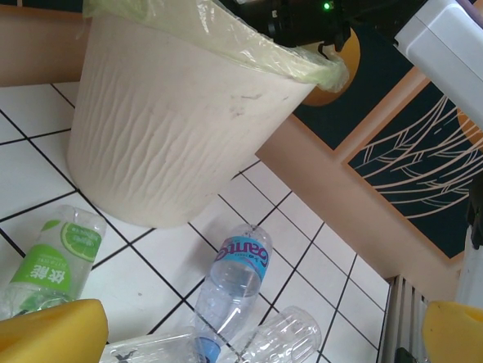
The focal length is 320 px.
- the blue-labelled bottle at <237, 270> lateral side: Left
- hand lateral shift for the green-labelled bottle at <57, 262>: 19.0 centimeters left
